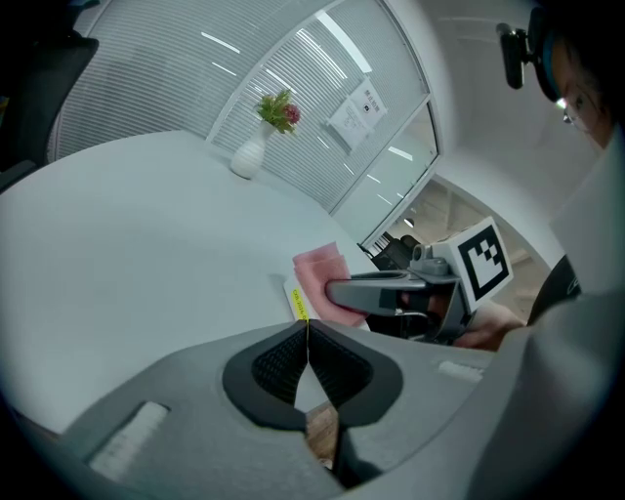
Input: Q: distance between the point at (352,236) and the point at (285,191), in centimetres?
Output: ~146.2 cm
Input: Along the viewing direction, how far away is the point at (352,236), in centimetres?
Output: ~199.6 cm
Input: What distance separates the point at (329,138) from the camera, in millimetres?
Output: ~928 mm
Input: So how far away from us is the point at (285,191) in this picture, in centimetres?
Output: ~71.3 cm
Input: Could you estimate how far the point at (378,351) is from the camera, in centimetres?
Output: ~6.1 cm
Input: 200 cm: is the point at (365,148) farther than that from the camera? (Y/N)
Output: N
